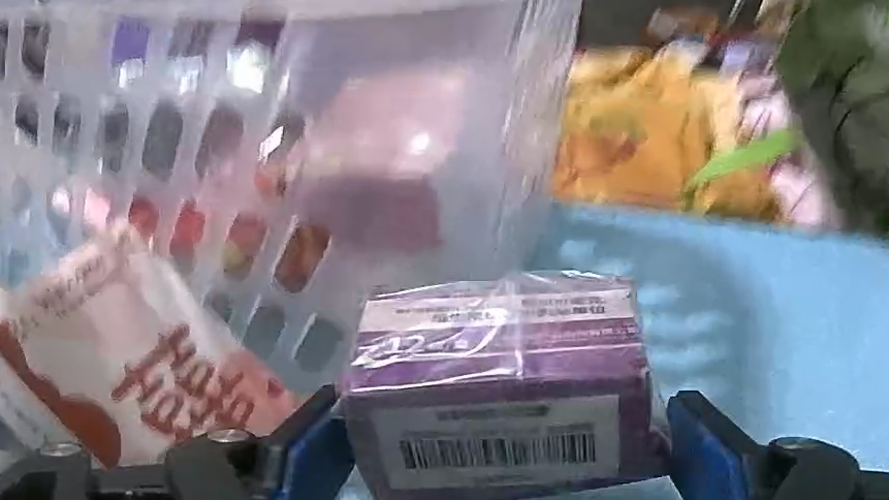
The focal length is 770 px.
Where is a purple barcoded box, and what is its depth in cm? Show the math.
Position in the image: (518, 386)
Edges: (345, 411), (647, 367)
Size in pixels = √((647 - 345)² + (411 - 367)²) = 305 px
True size ≈ 4.8 cm
Depth = focal length × true size / size in pixels = 770 × 4.8 / 305 = 12.1 cm
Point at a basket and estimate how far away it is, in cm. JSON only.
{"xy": [306, 73], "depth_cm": 15.0}
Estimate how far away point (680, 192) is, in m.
0.793
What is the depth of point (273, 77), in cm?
15.1
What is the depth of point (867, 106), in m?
0.834
